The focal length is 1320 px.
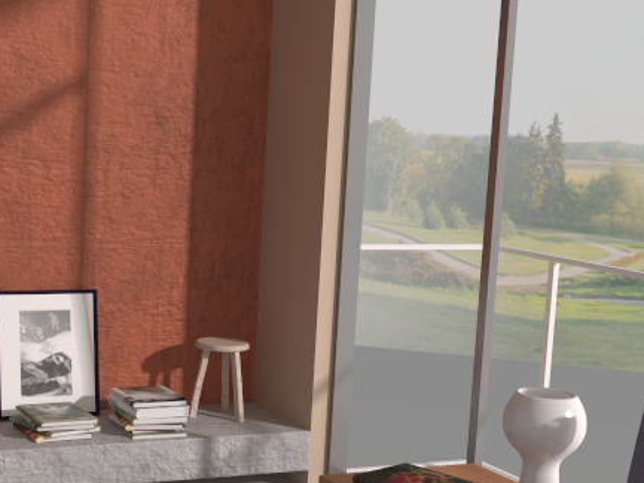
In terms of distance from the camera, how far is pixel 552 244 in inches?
875

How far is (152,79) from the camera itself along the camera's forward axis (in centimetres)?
579

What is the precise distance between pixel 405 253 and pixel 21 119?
1737 centimetres

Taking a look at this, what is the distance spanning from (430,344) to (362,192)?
17.3 meters

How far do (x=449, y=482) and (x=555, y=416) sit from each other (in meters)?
0.45

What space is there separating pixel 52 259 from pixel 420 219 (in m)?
17.2

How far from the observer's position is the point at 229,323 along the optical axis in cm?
611

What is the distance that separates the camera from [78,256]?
571 cm

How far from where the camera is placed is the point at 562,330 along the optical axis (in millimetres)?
22289

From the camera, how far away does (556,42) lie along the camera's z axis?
2193cm

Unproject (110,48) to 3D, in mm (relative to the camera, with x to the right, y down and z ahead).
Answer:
(-913, -836, 5683)

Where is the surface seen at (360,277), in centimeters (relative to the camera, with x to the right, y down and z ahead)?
(65, 62, 2286)

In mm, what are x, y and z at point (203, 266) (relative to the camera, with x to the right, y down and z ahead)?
(-544, 115, 6005)

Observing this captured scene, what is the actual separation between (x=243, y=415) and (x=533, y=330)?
17.0 meters

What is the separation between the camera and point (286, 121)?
5.91m

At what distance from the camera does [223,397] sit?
5968 mm

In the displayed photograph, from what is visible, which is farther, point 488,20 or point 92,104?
point 488,20

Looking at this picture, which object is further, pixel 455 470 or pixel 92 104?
pixel 92 104

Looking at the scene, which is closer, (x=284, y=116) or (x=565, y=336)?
(x=284, y=116)

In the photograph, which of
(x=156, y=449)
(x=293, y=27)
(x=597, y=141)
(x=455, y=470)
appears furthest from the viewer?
(x=597, y=141)

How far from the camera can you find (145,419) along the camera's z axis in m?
5.37

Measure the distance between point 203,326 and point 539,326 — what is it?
55.3 ft

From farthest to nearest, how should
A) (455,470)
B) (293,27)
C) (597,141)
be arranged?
(597,141) → (293,27) → (455,470)
